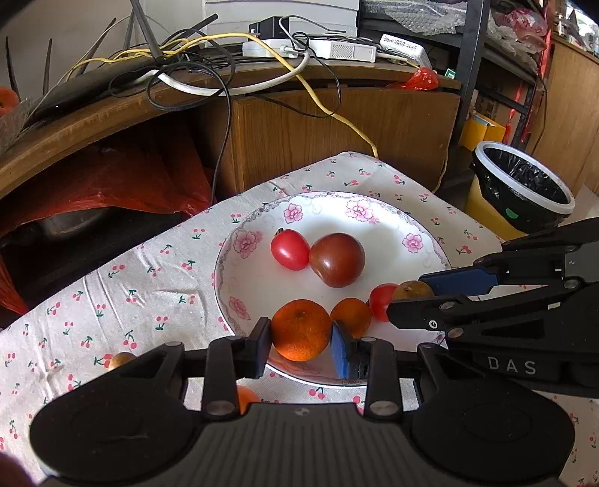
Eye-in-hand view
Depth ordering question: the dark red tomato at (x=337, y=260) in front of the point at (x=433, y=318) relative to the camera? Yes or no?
no
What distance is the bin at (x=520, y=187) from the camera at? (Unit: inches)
13.7 in
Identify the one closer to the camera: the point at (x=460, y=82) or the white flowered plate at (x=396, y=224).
the white flowered plate at (x=396, y=224)
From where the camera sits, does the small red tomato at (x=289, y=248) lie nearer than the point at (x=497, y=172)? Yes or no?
yes
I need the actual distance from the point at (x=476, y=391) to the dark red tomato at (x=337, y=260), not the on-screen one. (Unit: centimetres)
13.9 cm
